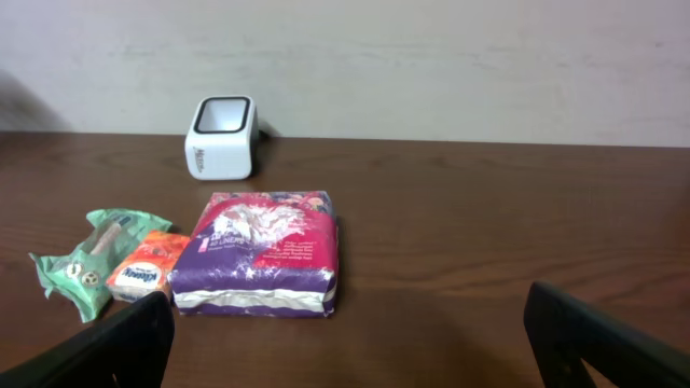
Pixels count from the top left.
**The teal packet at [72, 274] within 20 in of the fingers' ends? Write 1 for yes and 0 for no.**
1

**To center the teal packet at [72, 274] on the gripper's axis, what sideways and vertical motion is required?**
left 8.8 in / down 4.3 in

